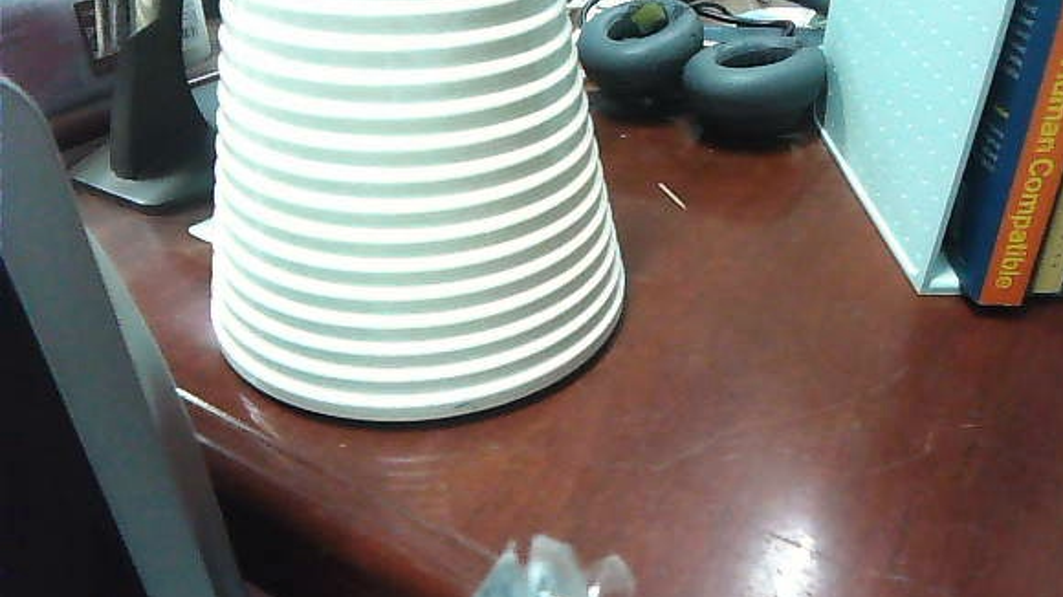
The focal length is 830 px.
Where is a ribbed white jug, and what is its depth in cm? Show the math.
Pixel: (416, 264)
Edges: (219, 118), (587, 118)
Size in the image = 587 - 219 = 368 px
Real size ≈ 12.5 cm
Distance from the camera = focal length × real size / size in the image = 830 × 12.5 / 368 = 28.2 cm
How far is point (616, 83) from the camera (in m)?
0.530
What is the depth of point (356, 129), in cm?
25.7
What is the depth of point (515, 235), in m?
0.286
